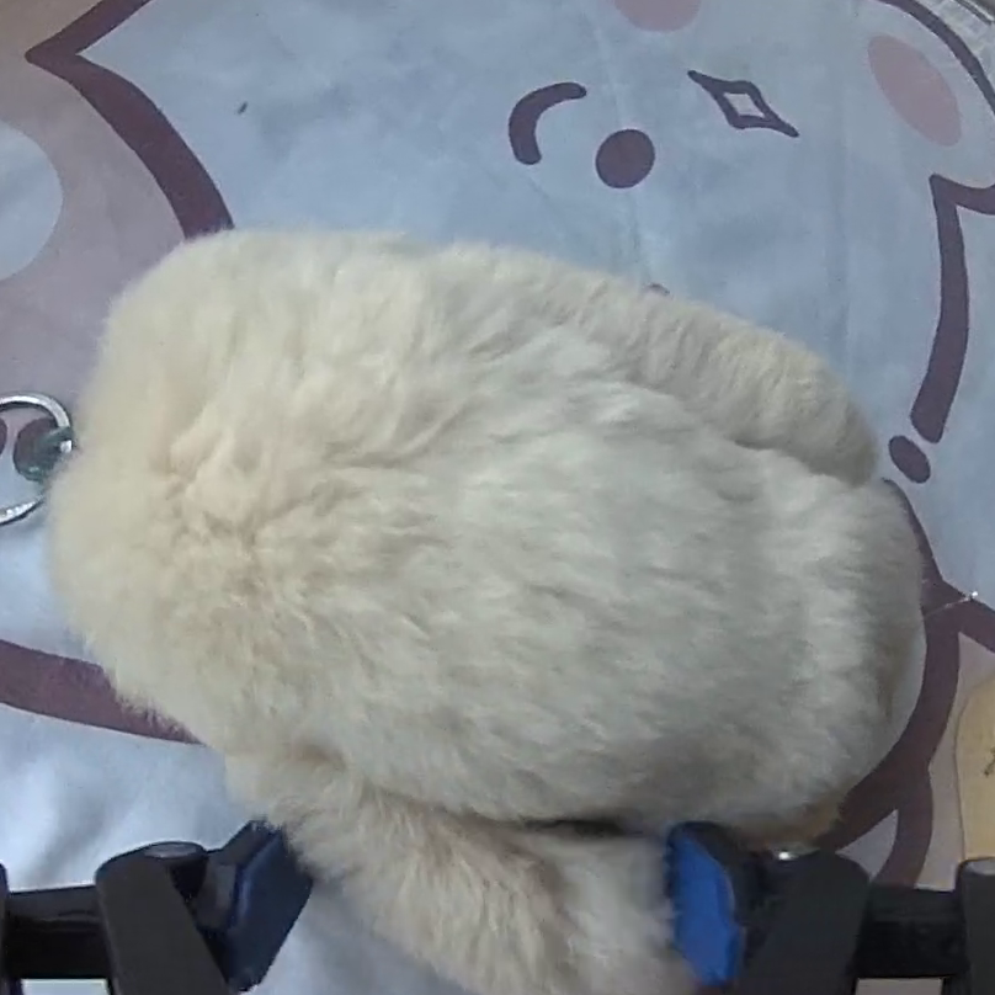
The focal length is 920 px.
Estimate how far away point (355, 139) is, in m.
0.200
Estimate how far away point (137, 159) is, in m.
0.184
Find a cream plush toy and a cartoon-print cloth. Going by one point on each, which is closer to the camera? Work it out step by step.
Cream plush toy: pixel (487, 536), depth: about 11.0 cm
Cartoon-print cloth: pixel (363, 68), depth: about 20.7 cm
Comparison: 11.0 < 20.7
Closer: cream plush toy
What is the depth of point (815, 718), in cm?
12.6
